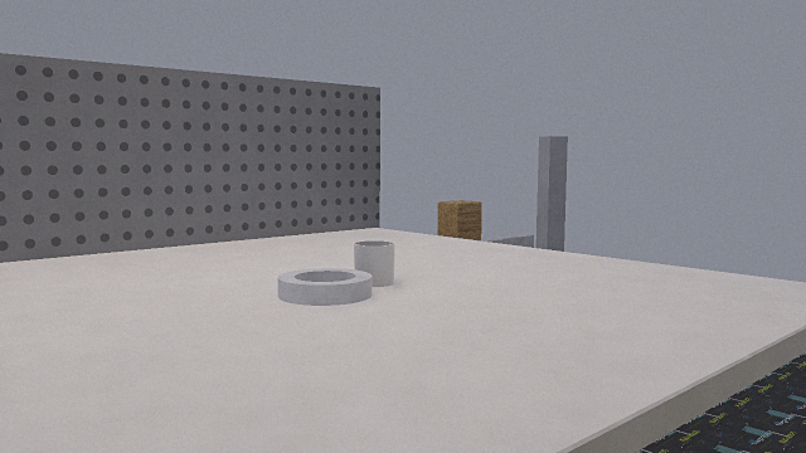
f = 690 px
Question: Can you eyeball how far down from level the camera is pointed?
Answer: 6 degrees

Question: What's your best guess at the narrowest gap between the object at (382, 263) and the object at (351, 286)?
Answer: 1.4 cm

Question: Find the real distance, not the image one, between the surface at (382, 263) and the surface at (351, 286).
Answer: 10.5 cm

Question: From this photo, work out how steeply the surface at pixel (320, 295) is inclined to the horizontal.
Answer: 90 degrees

